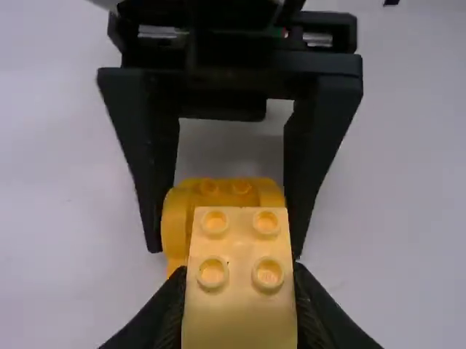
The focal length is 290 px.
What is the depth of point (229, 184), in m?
0.132
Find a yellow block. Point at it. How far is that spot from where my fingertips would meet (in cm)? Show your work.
Where the fingertips would meet: pixel (240, 280), depth ≈ 9.5 cm
Yellow block: pixel (240, 305), depth ≈ 8.0 cm
Ahead = object depth - fingertip depth = 8.0 - 9.5 = -1.5 cm
Right of the fingertips ≈ 0.0 cm
Down from the fingertips ≈ 0.2 cm
Distance = √(ahead² + right² + down²) = √((-1.5)² + 0.0² + 0.2²) = 1.5 cm
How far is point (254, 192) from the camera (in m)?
0.129
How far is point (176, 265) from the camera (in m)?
0.123
